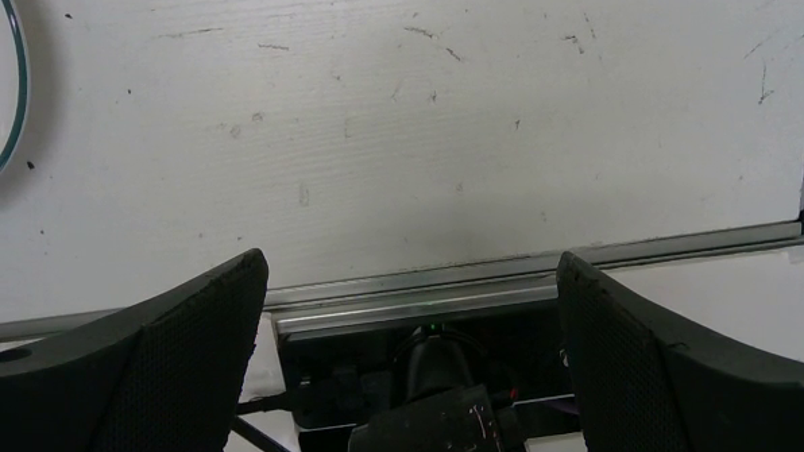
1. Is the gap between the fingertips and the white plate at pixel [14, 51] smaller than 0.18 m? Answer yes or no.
no
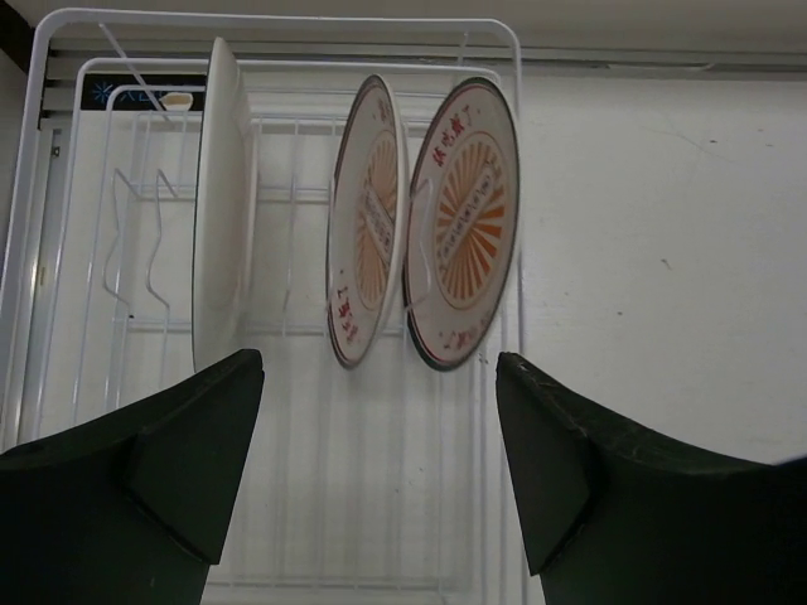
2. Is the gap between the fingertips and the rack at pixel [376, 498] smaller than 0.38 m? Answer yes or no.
yes
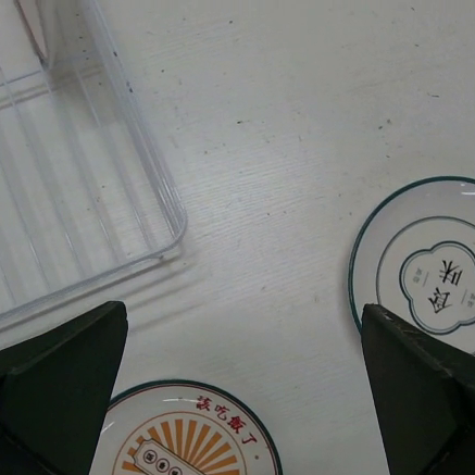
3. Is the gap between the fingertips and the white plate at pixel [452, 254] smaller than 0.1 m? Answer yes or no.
no
